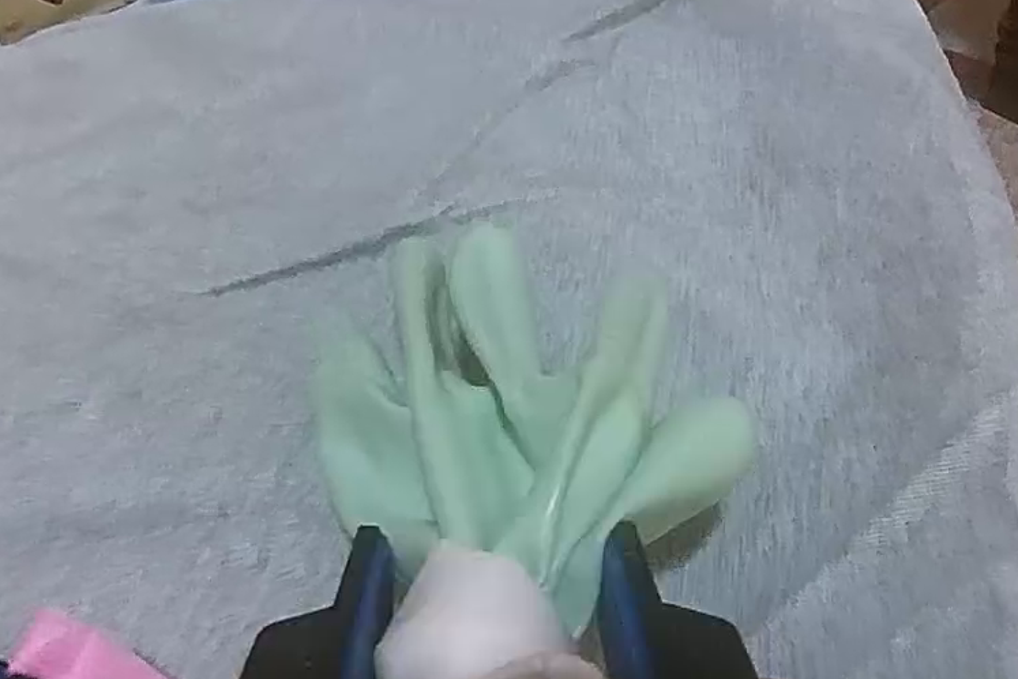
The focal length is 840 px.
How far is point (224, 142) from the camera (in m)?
0.318
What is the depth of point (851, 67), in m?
0.249
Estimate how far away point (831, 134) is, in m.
0.231
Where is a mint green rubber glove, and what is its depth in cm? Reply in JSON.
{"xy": [481, 447], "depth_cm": 13.5}
